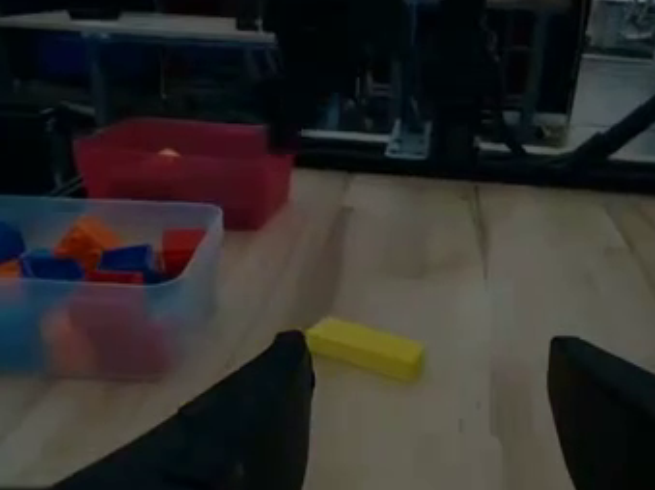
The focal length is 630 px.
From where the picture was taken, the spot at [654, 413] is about 3 in away.
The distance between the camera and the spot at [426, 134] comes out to 32 in.
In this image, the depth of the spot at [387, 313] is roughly 18 in.
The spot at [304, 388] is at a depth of 4 in.
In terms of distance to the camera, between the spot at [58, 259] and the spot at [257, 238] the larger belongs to the spot at [257, 238].
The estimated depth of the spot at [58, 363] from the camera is 15 in.
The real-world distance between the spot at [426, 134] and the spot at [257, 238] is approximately 14 in.
